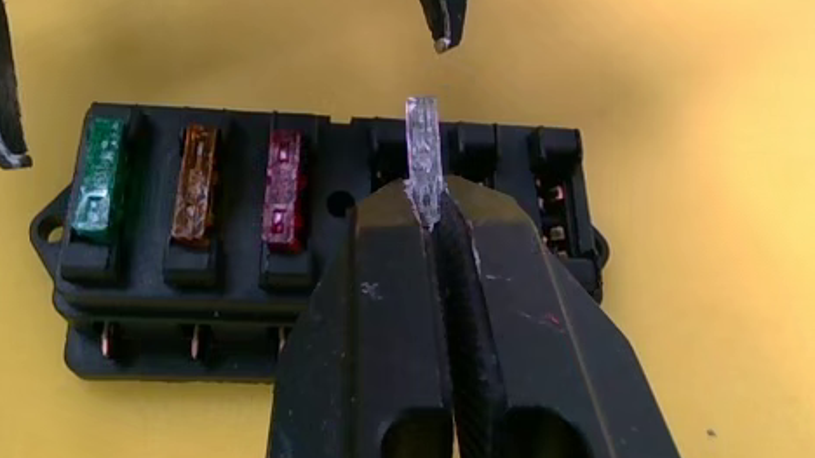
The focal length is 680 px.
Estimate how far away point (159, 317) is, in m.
0.120
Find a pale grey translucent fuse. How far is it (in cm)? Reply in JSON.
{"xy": [424, 126], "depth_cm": 10.2}
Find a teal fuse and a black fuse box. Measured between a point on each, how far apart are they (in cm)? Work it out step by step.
Teal fuse: pixel (94, 216), depth ~ 11.5 cm
Black fuse box: pixel (152, 303), depth ~ 11.7 cm
Difference across the image ~ 1.8 cm
Depth difference = 11.7 - 11.5 = 0.2 cm
Straight-line distance = sqrt(difference across the image**2 + depth difference**2) = sqrt(1.8**2 + 0.2**2) = 1.8 cm
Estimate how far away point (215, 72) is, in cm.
15.7
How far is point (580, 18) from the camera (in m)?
0.177
